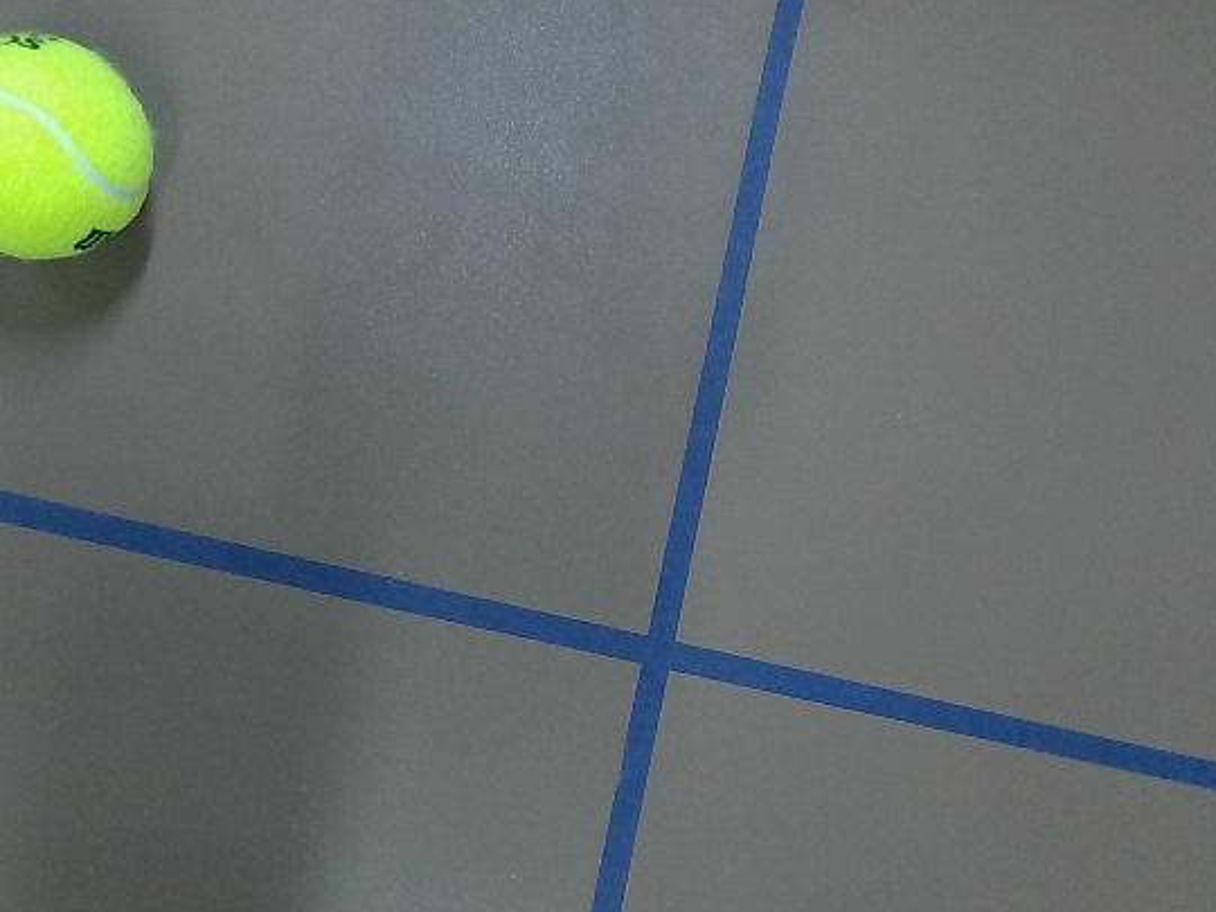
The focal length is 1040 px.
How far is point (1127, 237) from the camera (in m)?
0.408
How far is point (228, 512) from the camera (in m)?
0.349
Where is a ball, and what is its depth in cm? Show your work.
Location: (32, 147)
Opposite edges: (31, 34), (31, 257)
Size in pixels = 257 - 34 = 223 px
Actual size ~ 6.5 cm
Depth = focal length * actual size / size in pixels = 1040 * 6.5 / 223 = 30.3 cm
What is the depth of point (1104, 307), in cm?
40.2
